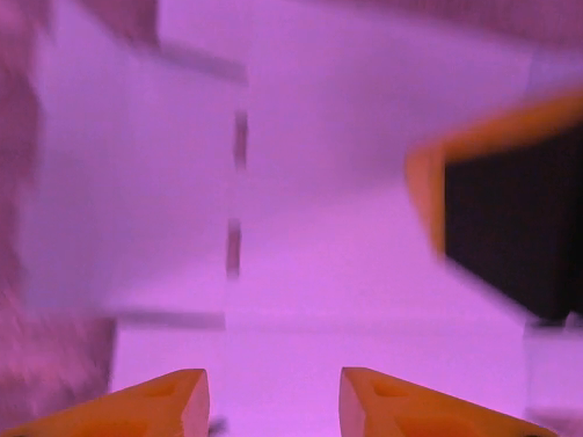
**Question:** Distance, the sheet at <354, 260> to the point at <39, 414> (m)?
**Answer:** approximately 0.136 m

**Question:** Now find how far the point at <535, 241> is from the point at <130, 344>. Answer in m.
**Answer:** approximately 0.138 m

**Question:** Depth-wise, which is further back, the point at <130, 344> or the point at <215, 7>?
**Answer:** the point at <215, 7>

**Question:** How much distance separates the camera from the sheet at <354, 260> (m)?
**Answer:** approximately 0.201 m

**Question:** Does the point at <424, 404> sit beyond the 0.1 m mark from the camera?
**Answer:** nope

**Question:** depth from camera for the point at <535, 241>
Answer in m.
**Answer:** approximately 0.122 m

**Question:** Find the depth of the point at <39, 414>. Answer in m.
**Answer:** approximately 0.154 m

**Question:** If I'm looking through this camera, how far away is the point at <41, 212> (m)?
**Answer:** approximately 0.162 m

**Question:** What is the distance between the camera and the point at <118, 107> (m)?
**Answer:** approximately 0.175 m

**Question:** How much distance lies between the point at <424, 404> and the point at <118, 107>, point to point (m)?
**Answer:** approximately 0.154 m

